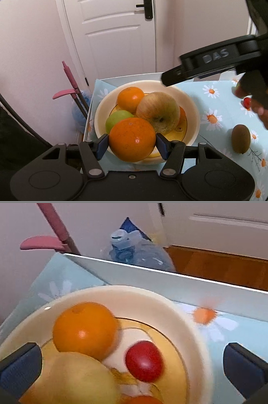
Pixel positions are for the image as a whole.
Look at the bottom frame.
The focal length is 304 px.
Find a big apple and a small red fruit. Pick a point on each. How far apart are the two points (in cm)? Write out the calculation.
Big apple: pixel (76, 397), depth ≈ 17.2 cm
Small red fruit: pixel (143, 361), depth ≈ 23.2 cm
Gap in the image plane ≈ 4.4 cm
Depth gap = 23.2 − 17.2 = 6.0 cm
Straight-line distance = √(gap in the image plane² + depth gap²) = √(4.4² + 6.0²) = 7.4 cm
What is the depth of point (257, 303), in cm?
24.5
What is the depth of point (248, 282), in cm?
124.5
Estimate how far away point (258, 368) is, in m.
0.098
